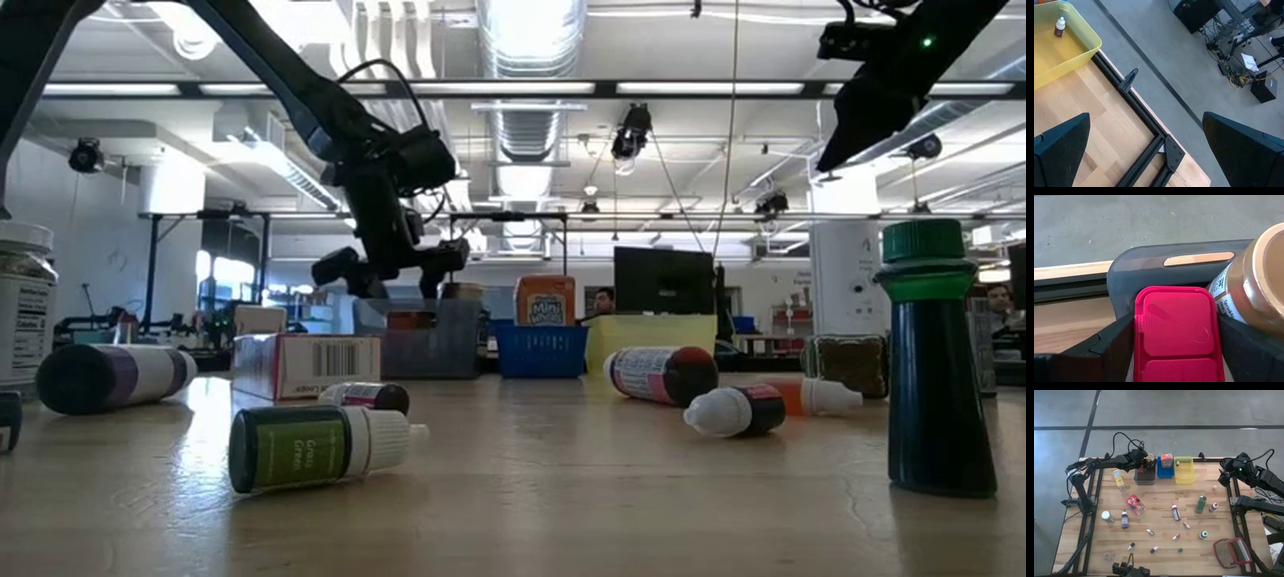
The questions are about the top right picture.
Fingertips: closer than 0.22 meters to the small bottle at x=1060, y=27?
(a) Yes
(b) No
(b) No
